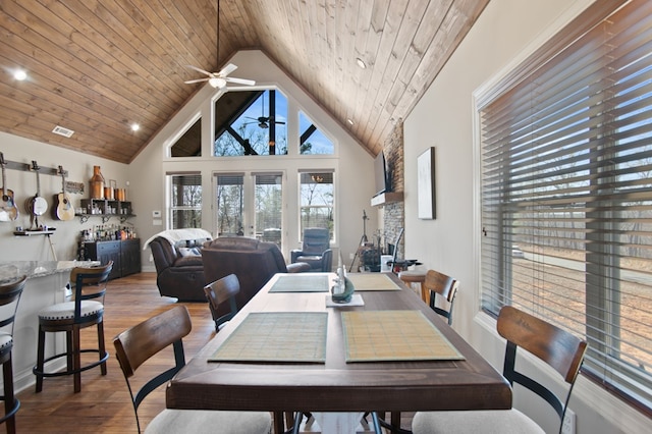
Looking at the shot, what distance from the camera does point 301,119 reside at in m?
7.31

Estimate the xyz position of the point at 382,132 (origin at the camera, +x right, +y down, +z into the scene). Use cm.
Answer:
(95, -142, 528)

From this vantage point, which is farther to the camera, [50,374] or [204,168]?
[204,168]

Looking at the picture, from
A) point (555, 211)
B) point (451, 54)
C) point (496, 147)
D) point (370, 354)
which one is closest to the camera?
point (370, 354)

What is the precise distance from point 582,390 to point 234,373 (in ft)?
4.25

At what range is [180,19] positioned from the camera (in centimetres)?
512

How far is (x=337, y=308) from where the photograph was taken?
1.44m

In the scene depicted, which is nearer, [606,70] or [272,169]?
[606,70]

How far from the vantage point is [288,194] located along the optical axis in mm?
7195

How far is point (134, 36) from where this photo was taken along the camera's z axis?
15.9ft

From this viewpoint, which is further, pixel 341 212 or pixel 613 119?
pixel 341 212

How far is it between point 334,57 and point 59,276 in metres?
3.77

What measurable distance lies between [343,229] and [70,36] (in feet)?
18.1

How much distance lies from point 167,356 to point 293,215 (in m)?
4.60

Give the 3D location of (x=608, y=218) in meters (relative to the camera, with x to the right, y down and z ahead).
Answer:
(1.00, 0.01, 1.11)

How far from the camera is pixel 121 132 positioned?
6469mm

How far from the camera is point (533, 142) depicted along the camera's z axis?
1.56m

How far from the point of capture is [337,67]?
4344mm

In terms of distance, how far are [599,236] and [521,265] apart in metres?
0.57

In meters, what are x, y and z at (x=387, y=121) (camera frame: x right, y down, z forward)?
(0.91, -1.41, 4.62)

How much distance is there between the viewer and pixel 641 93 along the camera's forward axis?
99 centimetres

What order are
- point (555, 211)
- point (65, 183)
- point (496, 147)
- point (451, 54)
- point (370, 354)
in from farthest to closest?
point (65, 183)
point (451, 54)
point (496, 147)
point (555, 211)
point (370, 354)

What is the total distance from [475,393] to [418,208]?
115 inches
